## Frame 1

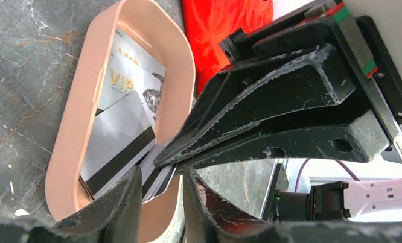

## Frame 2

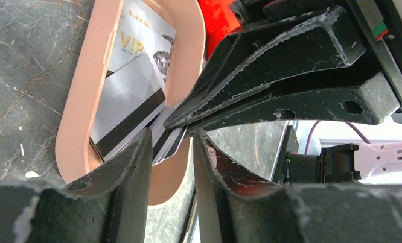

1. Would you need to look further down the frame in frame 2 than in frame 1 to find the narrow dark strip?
no
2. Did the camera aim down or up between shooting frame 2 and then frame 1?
up
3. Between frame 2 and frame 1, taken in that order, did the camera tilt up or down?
up
